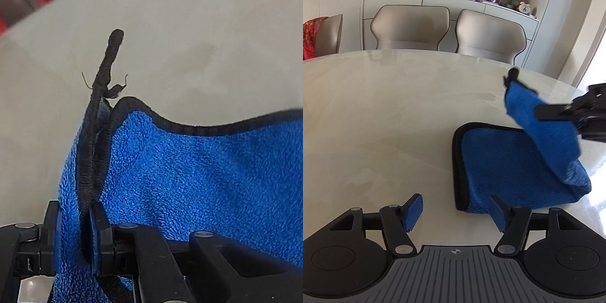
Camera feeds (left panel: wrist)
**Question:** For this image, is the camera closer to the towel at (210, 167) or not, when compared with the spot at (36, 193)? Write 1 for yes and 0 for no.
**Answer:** 1

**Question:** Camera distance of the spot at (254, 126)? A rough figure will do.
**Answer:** 22 centimetres

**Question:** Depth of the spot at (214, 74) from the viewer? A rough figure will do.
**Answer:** 28 centimetres

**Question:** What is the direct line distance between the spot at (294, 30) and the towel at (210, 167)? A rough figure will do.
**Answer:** 13 centimetres

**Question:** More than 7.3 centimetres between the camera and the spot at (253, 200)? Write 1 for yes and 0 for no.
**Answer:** 1

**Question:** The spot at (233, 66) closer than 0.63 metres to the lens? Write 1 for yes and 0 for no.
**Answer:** 1

